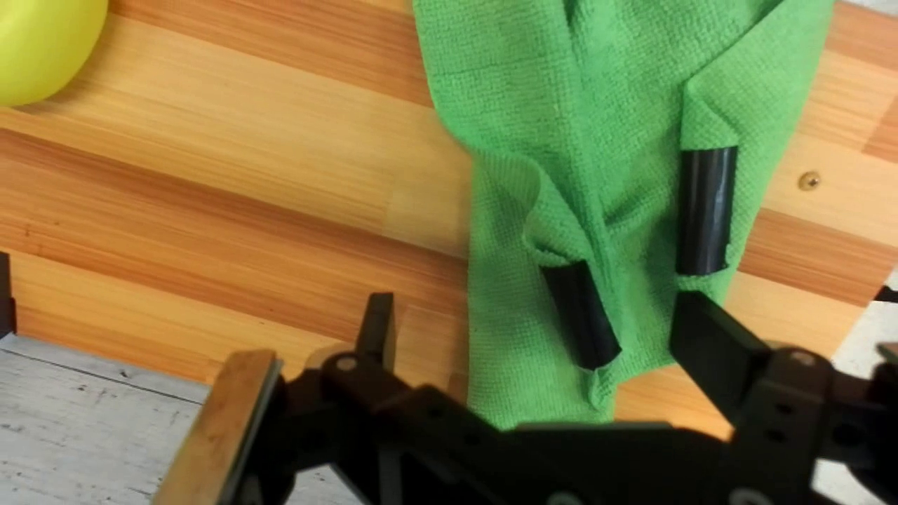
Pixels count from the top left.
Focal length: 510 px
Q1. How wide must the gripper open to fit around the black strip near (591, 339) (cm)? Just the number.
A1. 1.6

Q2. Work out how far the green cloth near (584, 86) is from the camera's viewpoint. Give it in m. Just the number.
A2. 0.186

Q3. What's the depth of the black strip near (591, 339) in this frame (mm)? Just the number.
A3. 197

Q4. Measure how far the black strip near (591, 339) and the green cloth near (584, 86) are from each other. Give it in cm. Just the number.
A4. 9.4

